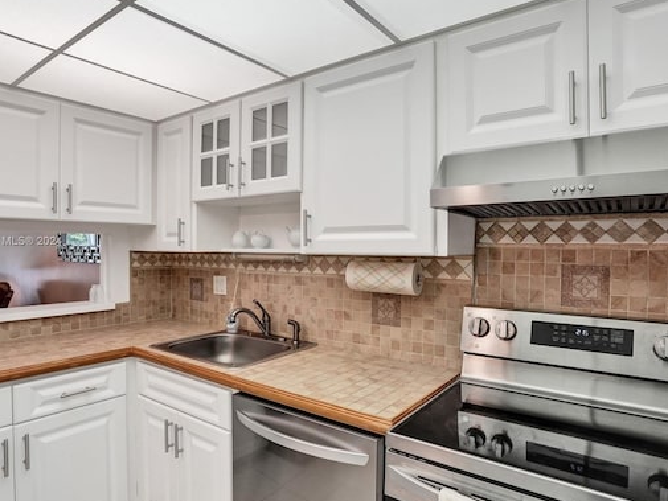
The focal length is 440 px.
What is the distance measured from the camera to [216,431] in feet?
5.60

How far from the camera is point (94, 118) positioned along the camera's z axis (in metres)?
2.19

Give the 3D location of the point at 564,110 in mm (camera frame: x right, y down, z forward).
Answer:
(656, -402, 1274)

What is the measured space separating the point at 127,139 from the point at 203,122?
0.47 m

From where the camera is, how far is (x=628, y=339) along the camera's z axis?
139cm

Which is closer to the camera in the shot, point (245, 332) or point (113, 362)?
point (113, 362)

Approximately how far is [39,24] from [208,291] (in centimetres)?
167

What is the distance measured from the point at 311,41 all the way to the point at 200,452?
1.64 meters

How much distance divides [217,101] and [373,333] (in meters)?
1.34

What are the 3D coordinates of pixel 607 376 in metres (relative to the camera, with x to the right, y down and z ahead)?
(0.85, 0.39, 1.41)

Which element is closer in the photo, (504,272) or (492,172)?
(492,172)

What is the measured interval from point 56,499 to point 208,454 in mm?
708

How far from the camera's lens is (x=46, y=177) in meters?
2.03

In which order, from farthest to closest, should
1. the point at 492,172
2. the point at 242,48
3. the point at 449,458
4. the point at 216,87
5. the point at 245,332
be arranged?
1. the point at 245,332
2. the point at 216,87
3. the point at 242,48
4. the point at 492,172
5. the point at 449,458

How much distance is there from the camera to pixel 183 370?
1817mm

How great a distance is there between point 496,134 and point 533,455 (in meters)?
0.91

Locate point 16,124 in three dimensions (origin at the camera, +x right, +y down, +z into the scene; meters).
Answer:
(-1.45, -0.57, 1.93)

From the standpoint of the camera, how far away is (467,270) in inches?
67.9

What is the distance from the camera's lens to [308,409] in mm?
1399

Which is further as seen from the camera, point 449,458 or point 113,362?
point 113,362

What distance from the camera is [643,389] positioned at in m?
1.36

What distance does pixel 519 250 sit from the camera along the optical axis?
5.33 feet

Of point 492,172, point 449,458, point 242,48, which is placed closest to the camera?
point 449,458
